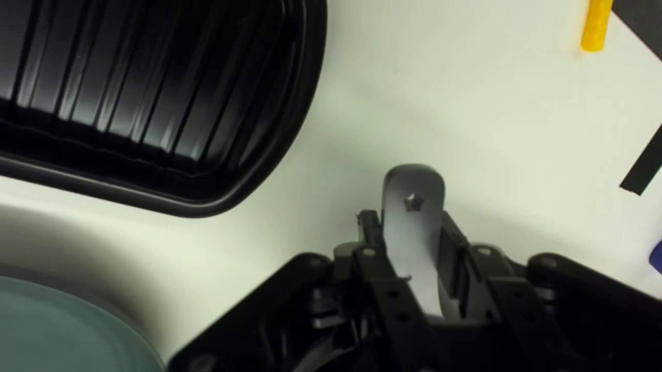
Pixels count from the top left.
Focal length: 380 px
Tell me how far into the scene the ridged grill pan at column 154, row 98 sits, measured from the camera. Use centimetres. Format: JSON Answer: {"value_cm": 20.8}
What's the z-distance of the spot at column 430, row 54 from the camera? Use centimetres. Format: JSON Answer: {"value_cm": 25.3}
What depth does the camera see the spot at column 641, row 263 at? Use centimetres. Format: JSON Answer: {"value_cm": 50.0}
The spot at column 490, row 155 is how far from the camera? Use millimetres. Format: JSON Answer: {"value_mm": 314}
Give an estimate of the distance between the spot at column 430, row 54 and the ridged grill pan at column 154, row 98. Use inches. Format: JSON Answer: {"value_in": 6.8}
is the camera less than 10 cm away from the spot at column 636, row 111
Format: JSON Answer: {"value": false}
